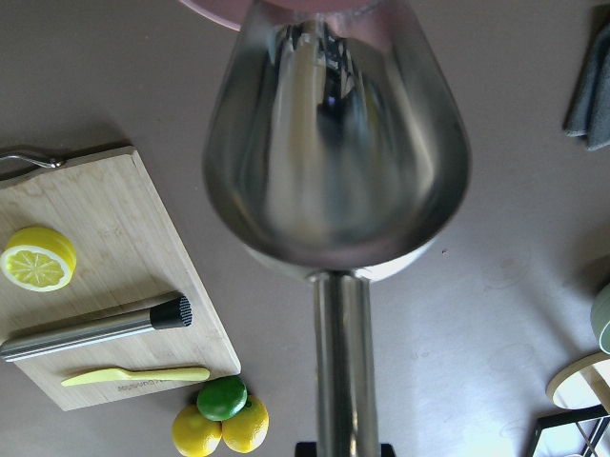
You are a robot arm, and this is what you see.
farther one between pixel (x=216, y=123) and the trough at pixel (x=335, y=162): pixel (x=216, y=123)
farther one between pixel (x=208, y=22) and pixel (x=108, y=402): pixel (x=108, y=402)
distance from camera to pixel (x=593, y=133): 41.3 cm
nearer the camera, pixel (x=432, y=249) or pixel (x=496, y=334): pixel (x=432, y=249)
